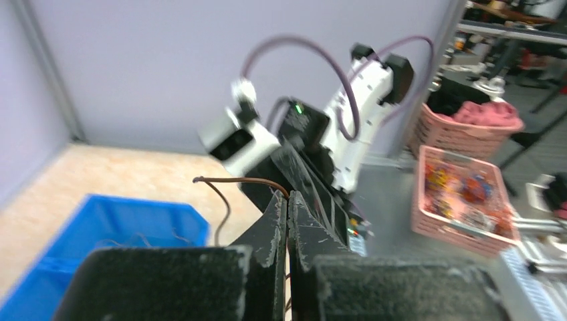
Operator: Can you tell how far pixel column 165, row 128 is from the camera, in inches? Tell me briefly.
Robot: 35.3 inches or so.
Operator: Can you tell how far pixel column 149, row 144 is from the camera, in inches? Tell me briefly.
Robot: 35.2 inches or so.
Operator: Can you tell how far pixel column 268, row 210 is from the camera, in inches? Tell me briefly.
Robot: 4.4 inches or so.
